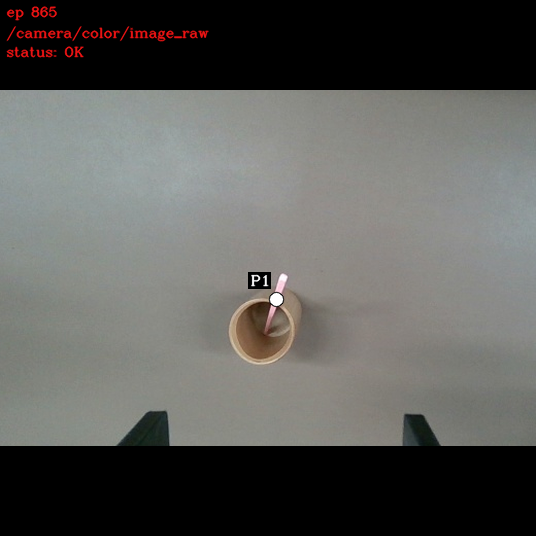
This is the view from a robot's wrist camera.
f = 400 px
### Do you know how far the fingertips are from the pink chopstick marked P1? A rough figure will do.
11 inches

